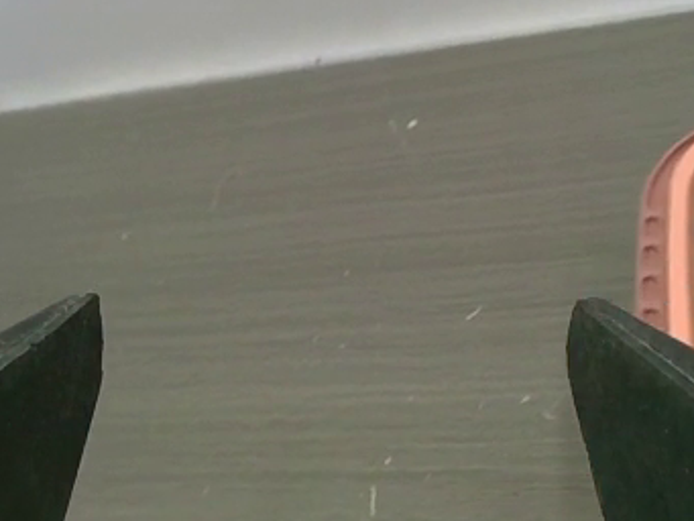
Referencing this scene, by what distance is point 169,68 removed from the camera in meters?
0.834

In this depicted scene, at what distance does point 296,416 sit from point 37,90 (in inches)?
22.68

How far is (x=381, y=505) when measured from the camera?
449 mm

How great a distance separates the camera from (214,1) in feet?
2.507

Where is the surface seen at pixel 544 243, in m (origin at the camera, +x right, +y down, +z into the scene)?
(0.132, -0.012, 0.536)

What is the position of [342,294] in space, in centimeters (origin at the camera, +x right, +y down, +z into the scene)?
(-0.3, 2.3, 55.9)

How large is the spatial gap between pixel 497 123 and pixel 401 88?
10.5cm

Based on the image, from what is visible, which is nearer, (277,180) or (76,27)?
(277,180)

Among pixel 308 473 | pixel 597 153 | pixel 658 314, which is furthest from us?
pixel 597 153

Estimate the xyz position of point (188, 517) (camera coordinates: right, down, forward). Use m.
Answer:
(-0.094, 0.152, 0.480)

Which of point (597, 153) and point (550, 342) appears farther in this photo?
point (597, 153)

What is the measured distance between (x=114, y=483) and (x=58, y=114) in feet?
1.545

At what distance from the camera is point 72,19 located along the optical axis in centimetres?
81.0

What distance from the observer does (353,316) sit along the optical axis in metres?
0.544

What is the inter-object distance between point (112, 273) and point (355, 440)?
272 millimetres

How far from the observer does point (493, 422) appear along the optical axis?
1.516 feet

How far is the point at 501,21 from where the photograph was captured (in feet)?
2.353

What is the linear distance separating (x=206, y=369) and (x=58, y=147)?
1.206 ft

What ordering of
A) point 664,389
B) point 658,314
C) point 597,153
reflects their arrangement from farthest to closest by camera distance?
point 597,153 → point 658,314 → point 664,389

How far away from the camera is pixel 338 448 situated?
1.575 ft

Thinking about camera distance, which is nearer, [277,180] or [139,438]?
[139,438]

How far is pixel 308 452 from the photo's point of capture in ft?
1.592

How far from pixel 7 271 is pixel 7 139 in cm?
21.7
